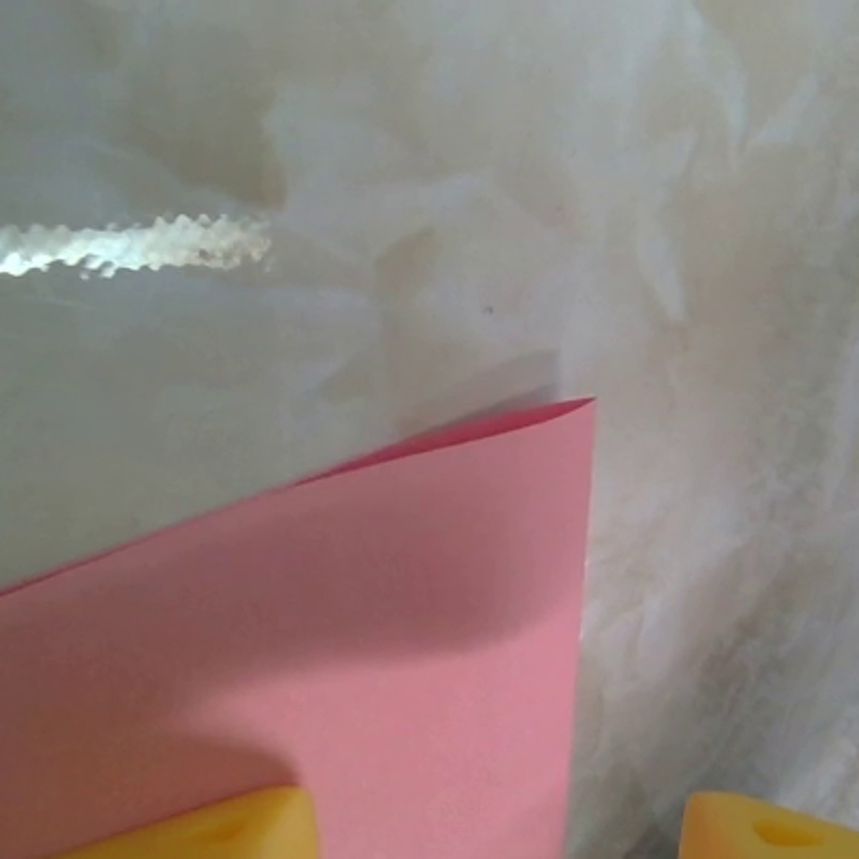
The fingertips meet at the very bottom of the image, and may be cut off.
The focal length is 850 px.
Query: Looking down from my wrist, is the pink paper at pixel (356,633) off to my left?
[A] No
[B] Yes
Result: [B] Yes
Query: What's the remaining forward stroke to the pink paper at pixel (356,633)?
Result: 0.4 inches
